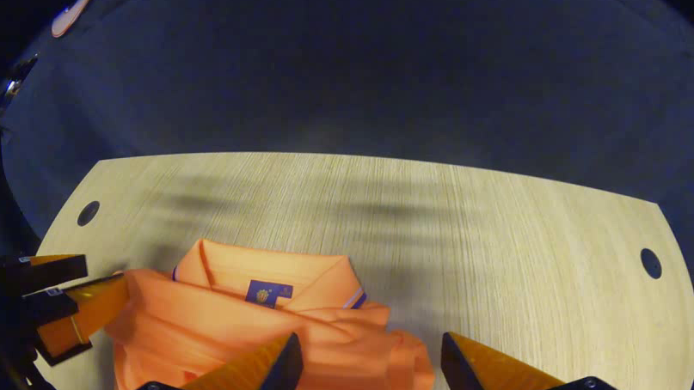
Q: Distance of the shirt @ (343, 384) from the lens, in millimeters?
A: about 152 mm
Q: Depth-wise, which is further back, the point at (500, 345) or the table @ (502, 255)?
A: the table @ (502, 255)
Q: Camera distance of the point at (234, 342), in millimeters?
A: about 178 mm
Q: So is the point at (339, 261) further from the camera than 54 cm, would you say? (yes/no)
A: no
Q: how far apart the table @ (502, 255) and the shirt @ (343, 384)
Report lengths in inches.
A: about 7.8 in
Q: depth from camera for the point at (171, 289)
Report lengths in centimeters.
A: about 20.8 cm
